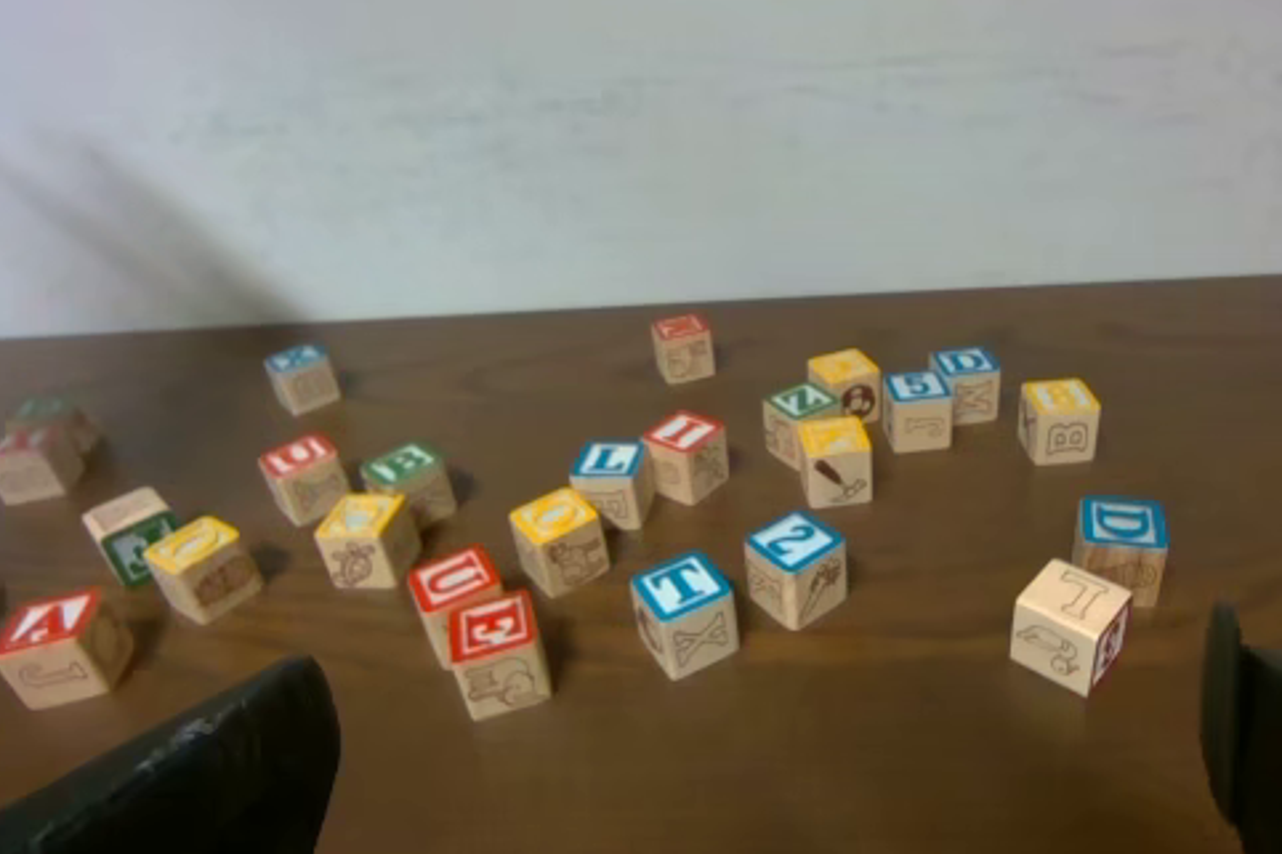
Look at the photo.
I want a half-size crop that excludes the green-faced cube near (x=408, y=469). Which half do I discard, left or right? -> left
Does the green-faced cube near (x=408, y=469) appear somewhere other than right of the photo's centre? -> yes
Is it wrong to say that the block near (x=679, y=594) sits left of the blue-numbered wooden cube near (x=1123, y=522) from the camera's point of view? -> no
